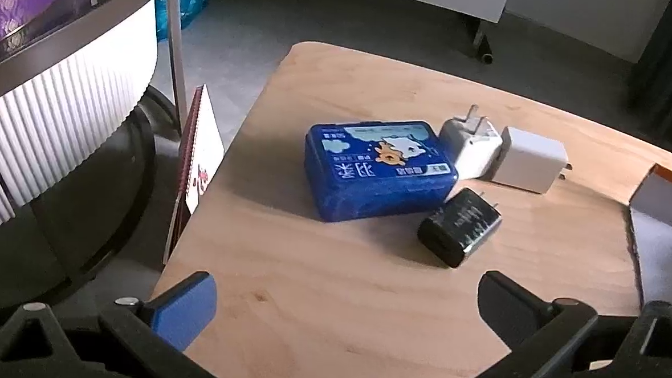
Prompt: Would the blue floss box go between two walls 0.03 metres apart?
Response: No.

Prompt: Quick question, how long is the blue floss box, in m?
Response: 0.09 metres.

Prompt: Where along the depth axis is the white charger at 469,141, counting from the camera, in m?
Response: 0.27 metres.

